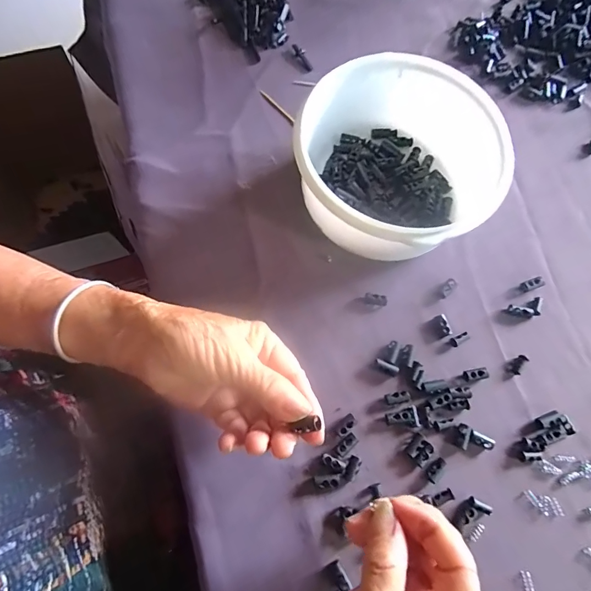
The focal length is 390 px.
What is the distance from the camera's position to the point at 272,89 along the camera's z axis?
15.41 inches

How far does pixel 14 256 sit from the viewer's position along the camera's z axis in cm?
27.6

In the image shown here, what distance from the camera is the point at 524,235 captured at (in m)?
0.348

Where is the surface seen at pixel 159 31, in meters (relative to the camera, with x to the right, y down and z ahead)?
(-0.143, -0.279, 0.406)

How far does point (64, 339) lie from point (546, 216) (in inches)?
16.10

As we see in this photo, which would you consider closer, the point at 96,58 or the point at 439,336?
the point at 439,336

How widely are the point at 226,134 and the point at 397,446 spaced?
31.5 centimetres

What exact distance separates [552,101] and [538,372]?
280 millimetres

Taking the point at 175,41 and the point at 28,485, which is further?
the point at 175,41

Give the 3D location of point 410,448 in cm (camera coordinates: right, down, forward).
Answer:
(8.6, 11.5, 29.0)

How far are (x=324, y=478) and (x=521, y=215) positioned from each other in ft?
0.938

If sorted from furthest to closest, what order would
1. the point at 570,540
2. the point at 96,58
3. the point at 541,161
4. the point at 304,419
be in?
the point at 96,58 → the point at 541,161 → the point at 570,540 → the point at 304,419

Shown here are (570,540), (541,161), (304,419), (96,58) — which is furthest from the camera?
(96,58)

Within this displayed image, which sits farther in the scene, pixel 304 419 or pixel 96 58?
pixel 96 58

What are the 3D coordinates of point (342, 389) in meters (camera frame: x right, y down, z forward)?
(0.037, 0.075, 0.306)

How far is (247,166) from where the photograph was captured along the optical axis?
0.362m

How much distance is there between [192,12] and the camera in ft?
1.352

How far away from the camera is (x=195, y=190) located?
347mm

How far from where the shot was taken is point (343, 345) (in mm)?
318

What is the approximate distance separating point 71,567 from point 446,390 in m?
0.291

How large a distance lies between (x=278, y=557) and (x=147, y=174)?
0.324 meters

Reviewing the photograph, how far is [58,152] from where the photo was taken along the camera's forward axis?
78.7 centimetres

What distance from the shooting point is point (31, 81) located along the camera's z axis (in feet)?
2.196
